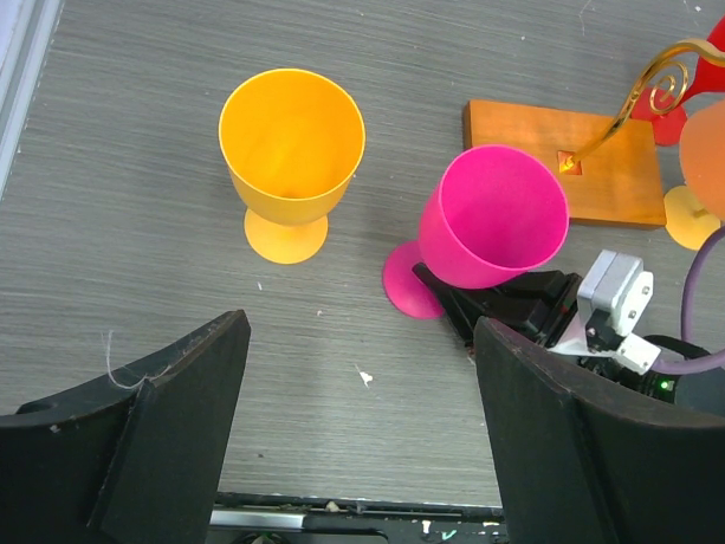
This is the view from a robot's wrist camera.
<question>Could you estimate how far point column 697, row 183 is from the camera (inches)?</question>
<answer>Its depth is about 11.3 inches.</answer>
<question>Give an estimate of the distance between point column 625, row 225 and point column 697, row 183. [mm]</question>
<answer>Looks like 196 millimeters.</answer>
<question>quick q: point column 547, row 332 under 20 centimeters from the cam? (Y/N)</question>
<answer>N.</answer>
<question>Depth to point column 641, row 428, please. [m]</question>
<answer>About 0.061 meters.</answer>
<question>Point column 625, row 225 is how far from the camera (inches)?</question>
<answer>18.6 inches.</answer>
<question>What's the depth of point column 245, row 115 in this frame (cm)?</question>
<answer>I'd estimate 28.3 centimeters.</answer>
